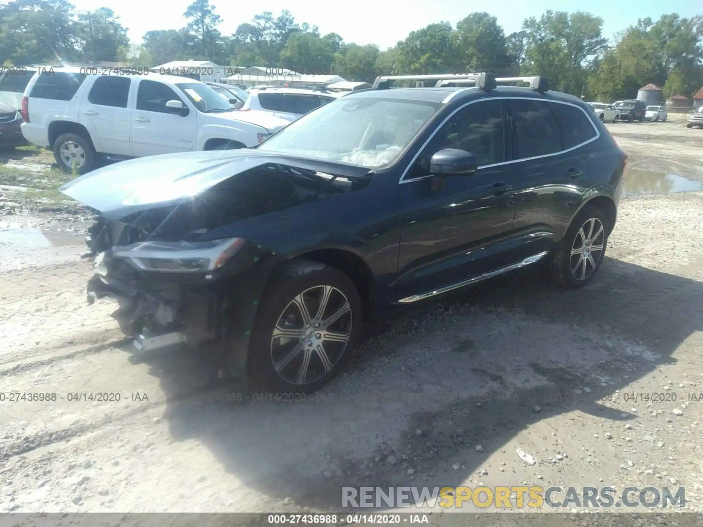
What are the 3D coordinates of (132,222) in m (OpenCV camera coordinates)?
(-1.26, -0.24, 3.25)

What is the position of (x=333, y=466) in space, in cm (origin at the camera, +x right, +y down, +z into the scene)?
(-10, 108, 304)

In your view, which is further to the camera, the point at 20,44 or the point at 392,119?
the point at 20,44

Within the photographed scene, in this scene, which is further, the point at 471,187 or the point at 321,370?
the point at 471,187

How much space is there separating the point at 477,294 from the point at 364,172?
88.4 inches

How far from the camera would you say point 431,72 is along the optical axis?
65.2 m

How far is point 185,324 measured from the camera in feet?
10.6

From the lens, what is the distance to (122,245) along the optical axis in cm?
333

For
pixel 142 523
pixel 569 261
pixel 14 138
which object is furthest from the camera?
pixel 14 138

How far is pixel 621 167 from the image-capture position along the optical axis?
5918 millimetres

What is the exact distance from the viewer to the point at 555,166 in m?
5.12

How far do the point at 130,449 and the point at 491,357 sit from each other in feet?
8.50

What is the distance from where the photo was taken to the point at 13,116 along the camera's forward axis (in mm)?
13031

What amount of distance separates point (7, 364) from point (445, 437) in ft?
9.59

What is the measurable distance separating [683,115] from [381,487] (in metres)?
69.7

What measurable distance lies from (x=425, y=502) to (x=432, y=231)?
1919 millimetres

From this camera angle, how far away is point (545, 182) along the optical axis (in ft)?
16.5

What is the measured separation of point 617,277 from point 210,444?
4.86 m

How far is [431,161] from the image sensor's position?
3904 millimetres

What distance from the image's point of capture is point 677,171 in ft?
51.6

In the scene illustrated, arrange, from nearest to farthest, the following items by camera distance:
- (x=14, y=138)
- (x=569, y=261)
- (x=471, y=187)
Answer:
(x=471, y=187) → (x=569, y=261) → (x=14, y=138)

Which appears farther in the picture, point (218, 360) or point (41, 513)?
point (218, 360)

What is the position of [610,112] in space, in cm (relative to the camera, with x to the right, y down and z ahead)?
(1959, -1139, 4294)
